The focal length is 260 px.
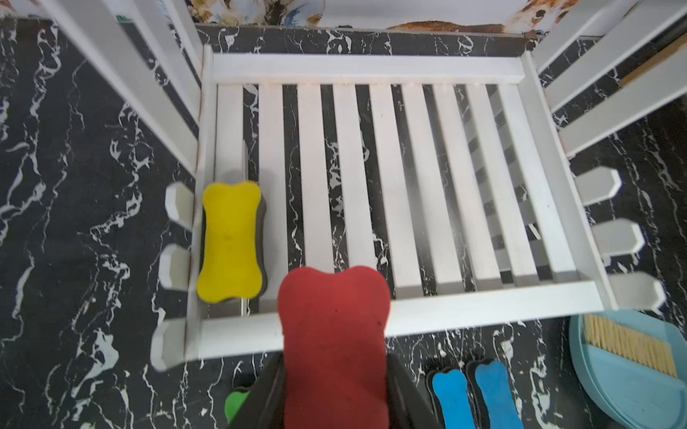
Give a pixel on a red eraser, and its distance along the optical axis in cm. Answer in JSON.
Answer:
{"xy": [334, 338], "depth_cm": 9.1}

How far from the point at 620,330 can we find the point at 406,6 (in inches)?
20.18

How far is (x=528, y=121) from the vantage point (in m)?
0.239

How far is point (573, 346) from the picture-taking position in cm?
31.5

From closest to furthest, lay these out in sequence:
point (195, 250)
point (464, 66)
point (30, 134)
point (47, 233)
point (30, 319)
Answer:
1. point (195, 250)
2. point (464, 66)
3. point (30, 319)
4. point (47, 233)
5. point (30, 134)

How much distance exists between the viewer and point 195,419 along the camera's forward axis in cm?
25.6

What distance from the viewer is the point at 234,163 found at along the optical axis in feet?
0.643

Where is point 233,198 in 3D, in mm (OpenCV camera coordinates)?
(-72, -9, 170)

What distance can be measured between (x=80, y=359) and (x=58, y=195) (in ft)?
0.575

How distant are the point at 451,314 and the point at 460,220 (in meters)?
0.074

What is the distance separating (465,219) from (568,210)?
3.28 inches

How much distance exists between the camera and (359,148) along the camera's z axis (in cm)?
20.9

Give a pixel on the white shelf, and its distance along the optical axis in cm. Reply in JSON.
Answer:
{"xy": [417, 314], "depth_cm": 17.2}

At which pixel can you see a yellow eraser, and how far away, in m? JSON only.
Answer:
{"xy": [231, 242], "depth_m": 0.161}

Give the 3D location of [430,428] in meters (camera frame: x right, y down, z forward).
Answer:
(0.020, 0.046, 0.061)

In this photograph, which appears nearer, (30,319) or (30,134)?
(30,319)

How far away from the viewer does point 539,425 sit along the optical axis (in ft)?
0.969

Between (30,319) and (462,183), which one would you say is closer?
(462,183)

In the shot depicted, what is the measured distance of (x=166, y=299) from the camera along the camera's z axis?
11.12 inches

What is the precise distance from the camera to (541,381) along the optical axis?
1.013 ft
